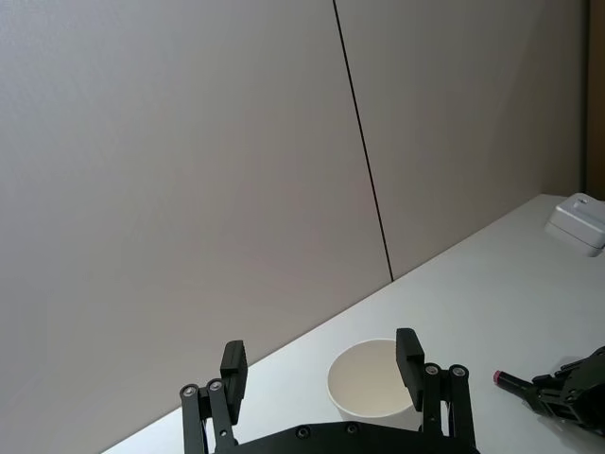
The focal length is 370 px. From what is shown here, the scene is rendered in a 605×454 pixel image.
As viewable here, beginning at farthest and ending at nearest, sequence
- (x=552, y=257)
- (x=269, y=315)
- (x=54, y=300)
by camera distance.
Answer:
(x=552, y=257)
(x=269, y=315)
(x=54, y=300)

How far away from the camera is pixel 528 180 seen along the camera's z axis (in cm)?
87.3

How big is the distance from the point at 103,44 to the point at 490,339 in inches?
24.29

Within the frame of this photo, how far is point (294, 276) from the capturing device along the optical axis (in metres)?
0.604

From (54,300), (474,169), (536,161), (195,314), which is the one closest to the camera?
(54,300)

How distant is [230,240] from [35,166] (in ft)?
0.806

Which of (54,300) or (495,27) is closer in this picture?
(54,300)

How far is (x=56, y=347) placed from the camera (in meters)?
0.454

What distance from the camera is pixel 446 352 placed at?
520 millimetres

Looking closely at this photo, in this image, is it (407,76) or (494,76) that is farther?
(494,76)

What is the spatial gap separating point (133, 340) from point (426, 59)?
0.641 meters

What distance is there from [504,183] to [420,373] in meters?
0.798

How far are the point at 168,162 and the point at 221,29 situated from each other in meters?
0.179

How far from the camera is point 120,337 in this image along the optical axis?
19.30 inches

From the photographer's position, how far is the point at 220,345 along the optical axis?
565 millimetres

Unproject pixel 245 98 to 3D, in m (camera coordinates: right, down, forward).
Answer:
(-0.076, -0.174, 0.499)

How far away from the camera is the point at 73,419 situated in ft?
1.584

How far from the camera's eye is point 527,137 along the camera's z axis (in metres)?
0.830

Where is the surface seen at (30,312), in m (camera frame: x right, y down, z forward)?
(-0.318, 0.098, 0.432)

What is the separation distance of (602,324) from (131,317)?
640 mm

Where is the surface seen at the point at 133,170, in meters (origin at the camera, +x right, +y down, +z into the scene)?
(-0.204, -0.071, 0.451)

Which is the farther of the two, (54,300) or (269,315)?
(269,315)

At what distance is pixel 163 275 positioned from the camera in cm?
50.0
